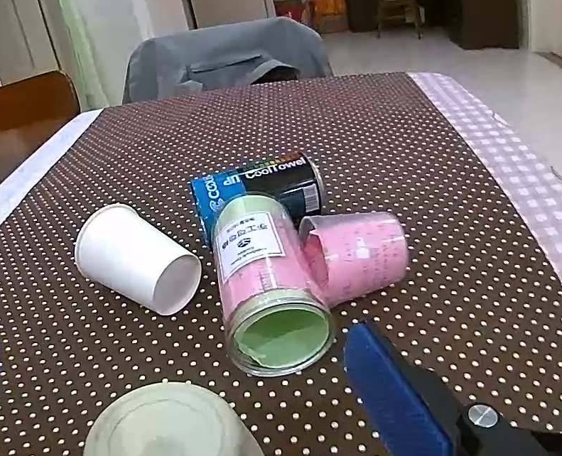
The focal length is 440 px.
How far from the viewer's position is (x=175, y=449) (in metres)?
0.13

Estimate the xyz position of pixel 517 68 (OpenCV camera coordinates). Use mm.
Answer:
(1948, -1175, 2952)

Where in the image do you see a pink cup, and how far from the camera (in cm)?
(356,254), 29.8 cm

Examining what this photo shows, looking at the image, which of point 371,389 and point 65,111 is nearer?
point 371,389

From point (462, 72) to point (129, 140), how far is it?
2973 mm

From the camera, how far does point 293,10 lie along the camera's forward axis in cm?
444.5

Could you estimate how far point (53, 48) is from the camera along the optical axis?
209.2 cm

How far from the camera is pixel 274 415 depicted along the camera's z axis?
0.838 ft

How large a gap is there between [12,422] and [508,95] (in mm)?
3004

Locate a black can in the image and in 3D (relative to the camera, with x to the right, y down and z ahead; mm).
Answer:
(263, 189), at (-14, -33, 370)

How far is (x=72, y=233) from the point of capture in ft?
1.47

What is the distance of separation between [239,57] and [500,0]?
3.41 m

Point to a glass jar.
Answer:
(263,295)

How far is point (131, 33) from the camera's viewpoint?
217.8 centimetres

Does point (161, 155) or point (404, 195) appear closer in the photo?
point (404, 195)

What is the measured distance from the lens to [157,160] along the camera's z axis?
57.4 cm

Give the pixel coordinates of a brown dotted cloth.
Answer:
[40,369]

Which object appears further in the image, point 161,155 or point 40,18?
point 40,18

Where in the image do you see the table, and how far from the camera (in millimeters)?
[346,106], 659 millimeters

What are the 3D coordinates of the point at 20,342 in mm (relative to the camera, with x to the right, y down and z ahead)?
(-211, 100, 311)

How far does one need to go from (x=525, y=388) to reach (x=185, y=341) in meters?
0.24

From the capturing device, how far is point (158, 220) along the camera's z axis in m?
0.45

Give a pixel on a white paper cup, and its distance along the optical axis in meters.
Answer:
(133, 268), 0.310 meters
